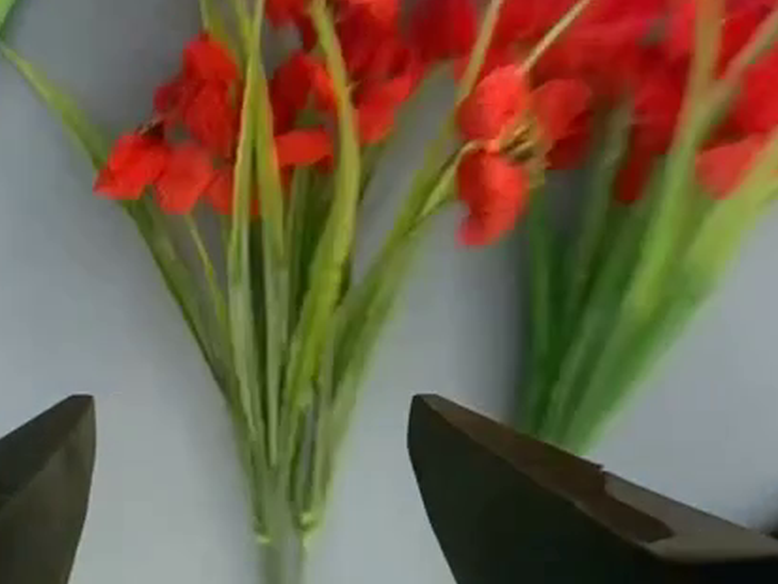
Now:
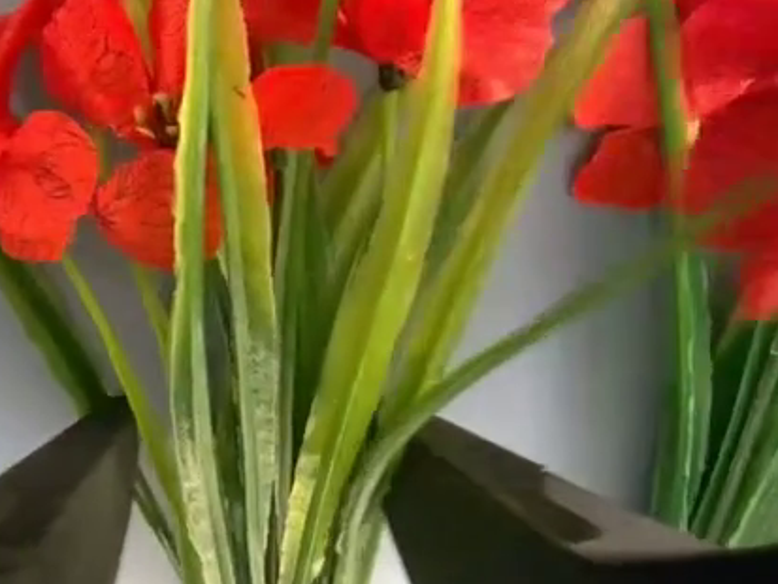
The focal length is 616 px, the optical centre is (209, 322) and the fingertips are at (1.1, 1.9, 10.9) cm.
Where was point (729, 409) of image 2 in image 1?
[560, 327]
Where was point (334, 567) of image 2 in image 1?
[319, 398]
